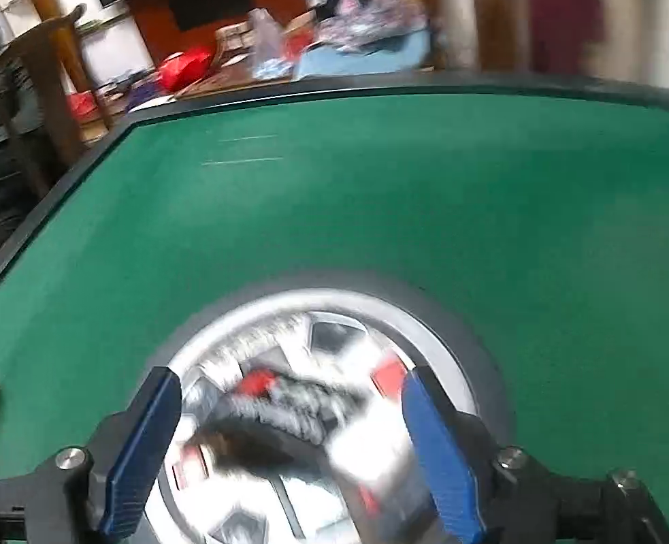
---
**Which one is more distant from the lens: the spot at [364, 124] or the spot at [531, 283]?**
The spot at [364, 124]

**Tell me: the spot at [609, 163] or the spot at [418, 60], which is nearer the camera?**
The spot at [609, 163]

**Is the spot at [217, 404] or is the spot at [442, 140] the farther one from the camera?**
The spot at [442, 140]

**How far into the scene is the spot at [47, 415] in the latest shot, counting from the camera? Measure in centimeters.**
23.3 centimetres

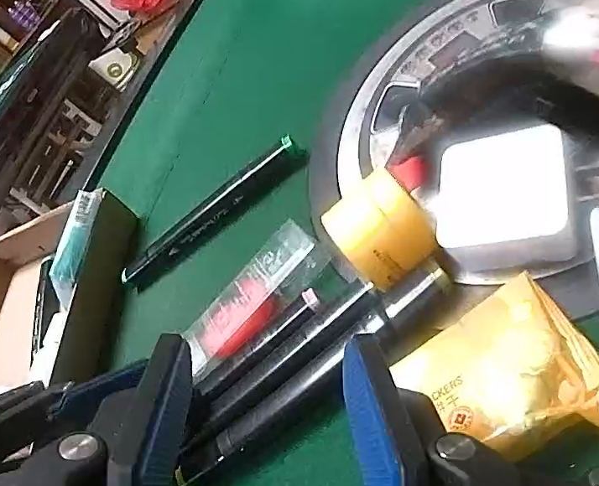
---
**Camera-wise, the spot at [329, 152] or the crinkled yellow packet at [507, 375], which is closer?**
The crinkled yellow packet at [507, 375]

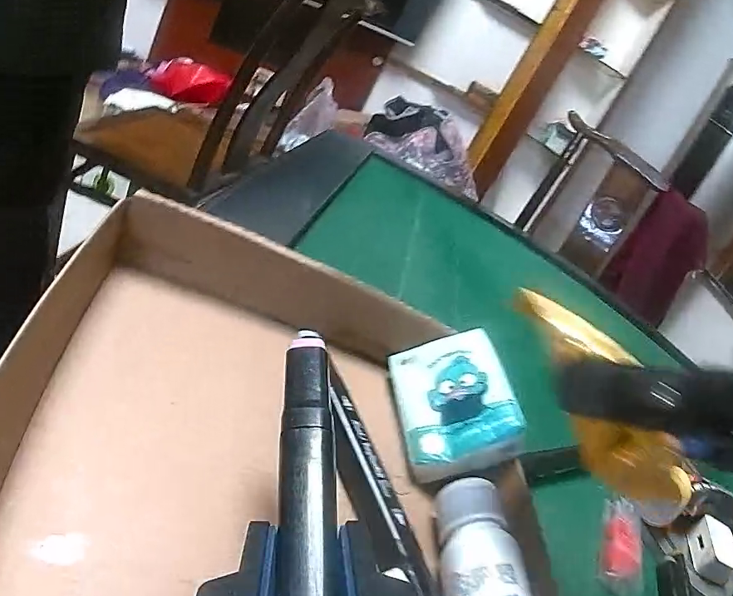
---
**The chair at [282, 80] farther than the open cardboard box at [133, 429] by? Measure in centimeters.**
80.4 centimetres

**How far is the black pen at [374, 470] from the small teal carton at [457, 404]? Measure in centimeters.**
5.9 centimetres

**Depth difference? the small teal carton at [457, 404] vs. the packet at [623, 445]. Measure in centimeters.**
7.9 centimetres

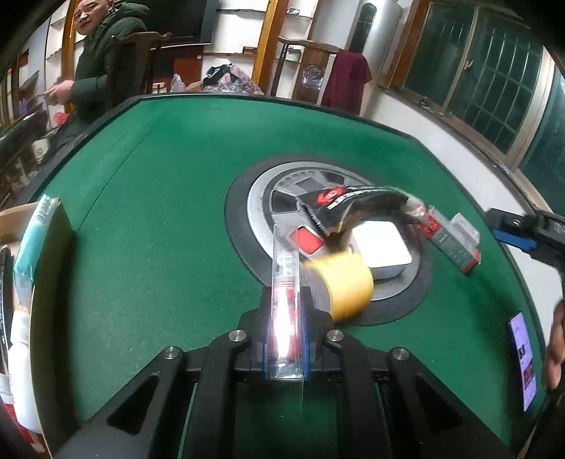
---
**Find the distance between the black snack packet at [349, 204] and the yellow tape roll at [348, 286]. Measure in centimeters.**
7.9 centimetres

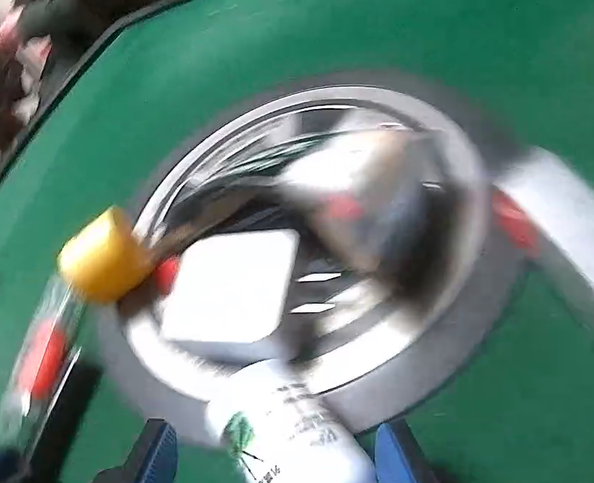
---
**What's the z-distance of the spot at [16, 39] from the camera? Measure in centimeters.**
87.3 centimetres

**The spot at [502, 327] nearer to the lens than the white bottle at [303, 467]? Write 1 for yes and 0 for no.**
0

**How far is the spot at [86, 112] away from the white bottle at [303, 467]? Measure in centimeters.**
43.8 centimetres

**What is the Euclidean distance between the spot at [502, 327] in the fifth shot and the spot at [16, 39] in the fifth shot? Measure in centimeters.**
117.7 centimetres

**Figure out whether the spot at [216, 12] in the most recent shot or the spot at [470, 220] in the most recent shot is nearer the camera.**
The spot at [470, 220] in the most recent shot

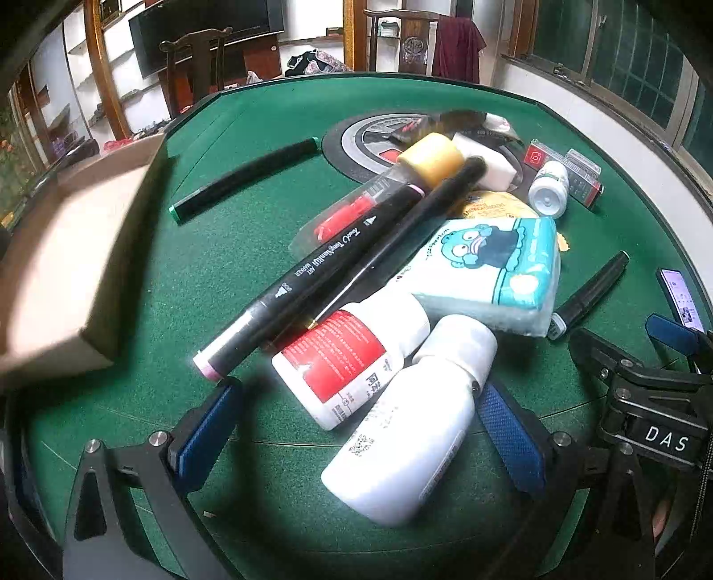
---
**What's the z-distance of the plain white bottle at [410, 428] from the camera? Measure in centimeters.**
8.2 centimetres

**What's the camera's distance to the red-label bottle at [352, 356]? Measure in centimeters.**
10.3 centimetres

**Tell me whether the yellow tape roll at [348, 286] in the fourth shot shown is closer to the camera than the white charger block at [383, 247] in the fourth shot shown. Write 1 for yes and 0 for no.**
1

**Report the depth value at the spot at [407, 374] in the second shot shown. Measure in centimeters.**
15.8 centimetres

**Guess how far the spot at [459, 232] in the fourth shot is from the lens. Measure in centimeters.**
19.8 centimetres

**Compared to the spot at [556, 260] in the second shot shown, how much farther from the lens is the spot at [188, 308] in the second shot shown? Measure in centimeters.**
12.0 centimetres

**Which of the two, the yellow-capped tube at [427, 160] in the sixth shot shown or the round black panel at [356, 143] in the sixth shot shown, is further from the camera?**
The round black panel

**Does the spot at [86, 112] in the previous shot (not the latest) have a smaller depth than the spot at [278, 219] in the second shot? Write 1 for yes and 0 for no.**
0

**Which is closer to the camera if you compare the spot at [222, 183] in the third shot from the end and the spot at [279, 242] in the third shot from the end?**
The spot at [279, 242] in the third shot from the end

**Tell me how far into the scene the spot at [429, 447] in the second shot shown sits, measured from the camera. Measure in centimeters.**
8.4 centimetres

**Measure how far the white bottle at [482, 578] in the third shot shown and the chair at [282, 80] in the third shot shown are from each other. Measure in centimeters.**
99.2 centimetres

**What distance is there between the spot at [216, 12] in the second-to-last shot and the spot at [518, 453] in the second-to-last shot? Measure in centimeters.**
49.1 centimetres

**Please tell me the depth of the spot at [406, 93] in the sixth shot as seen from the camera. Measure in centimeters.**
39.0 centimetres

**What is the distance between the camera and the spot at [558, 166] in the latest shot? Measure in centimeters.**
20.2 centimetres

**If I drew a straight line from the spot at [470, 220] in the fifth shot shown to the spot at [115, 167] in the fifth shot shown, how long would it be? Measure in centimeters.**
25.5 centimetres

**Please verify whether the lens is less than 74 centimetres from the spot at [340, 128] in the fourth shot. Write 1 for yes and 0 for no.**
1

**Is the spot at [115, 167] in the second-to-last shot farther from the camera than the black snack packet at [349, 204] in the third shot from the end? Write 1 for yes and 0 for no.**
1

